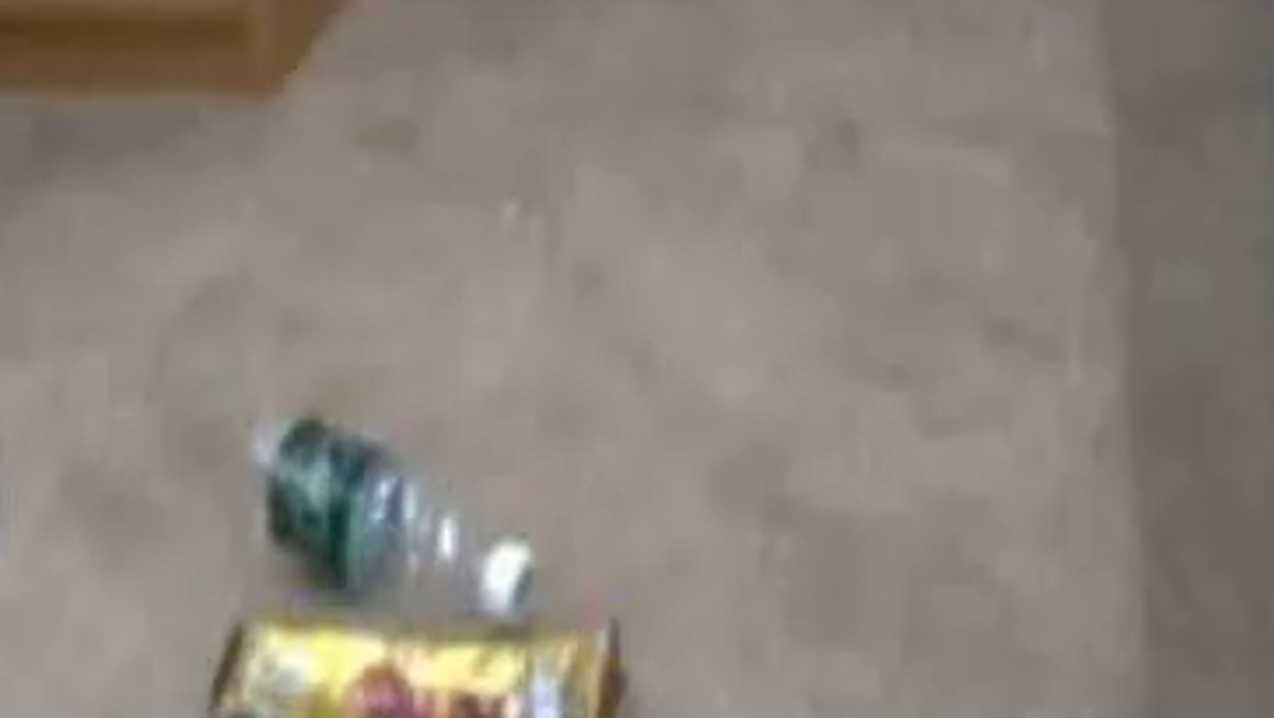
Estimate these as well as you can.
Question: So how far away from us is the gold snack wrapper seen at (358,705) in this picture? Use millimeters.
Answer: Approximately 847 millimeters

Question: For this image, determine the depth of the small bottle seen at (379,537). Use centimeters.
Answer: Approximately 91.4 centimeters

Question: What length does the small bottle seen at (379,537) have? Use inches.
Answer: Approximately 6.3 inches

